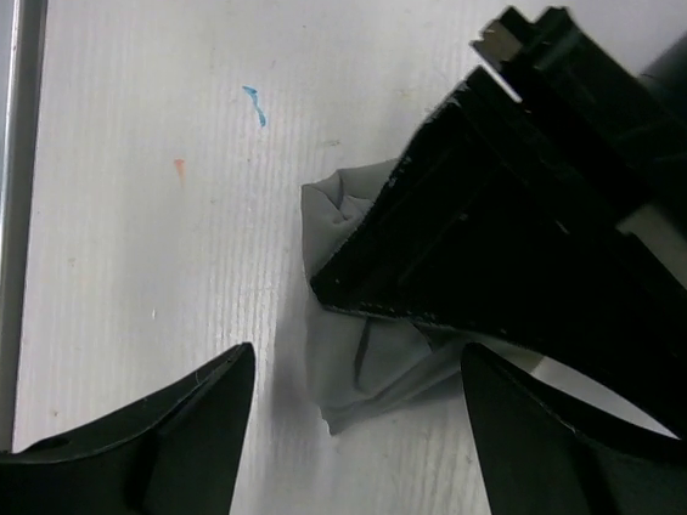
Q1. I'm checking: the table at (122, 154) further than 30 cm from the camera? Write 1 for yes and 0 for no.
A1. 0

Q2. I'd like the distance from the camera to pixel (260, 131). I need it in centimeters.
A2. 17.9 cm

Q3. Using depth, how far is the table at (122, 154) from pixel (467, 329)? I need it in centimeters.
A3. 14.1 cm

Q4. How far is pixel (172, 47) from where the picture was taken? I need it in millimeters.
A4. 181 mm

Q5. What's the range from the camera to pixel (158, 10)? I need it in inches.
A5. 7.1 in

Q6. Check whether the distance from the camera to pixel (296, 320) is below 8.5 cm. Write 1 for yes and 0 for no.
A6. 0

